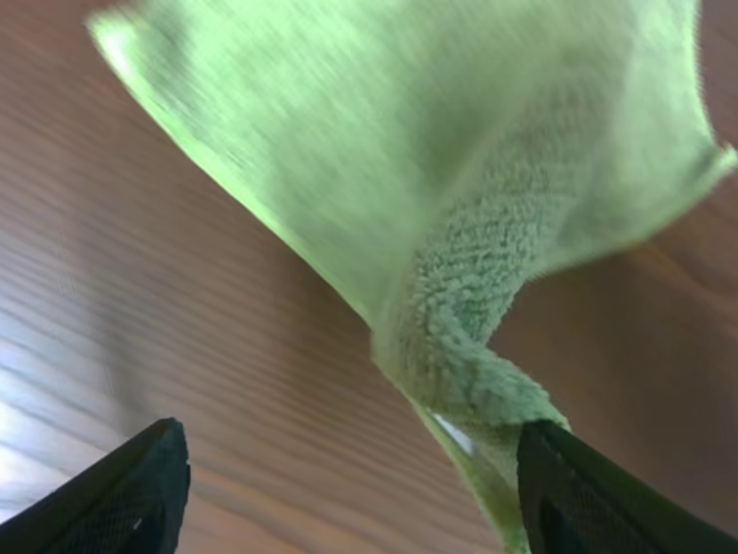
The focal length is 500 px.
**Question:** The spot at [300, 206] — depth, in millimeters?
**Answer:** I'd say 191 mm.

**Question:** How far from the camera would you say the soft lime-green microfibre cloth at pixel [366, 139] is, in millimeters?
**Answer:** Maybe 200 mm.

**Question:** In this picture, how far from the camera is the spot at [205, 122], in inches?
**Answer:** 7.1 in from the camera.

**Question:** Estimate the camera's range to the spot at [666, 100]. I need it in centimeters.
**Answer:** That's 24.1 cm.

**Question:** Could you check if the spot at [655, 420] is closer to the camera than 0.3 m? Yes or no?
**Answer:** yes

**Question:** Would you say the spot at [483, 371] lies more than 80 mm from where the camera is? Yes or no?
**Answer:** yes

